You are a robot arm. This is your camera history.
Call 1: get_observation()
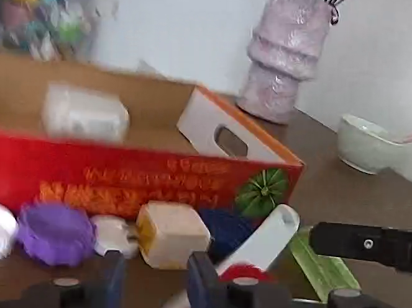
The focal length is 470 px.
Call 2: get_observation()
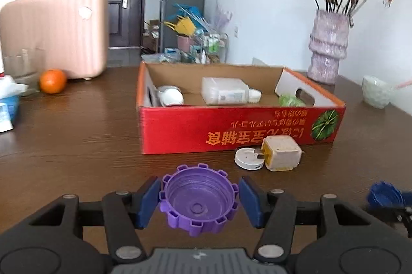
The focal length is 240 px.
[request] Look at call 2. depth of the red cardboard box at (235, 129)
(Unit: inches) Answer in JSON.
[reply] {"result_in": 12.7}
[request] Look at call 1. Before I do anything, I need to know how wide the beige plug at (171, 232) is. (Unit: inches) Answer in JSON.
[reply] {"result_in": 2.0}
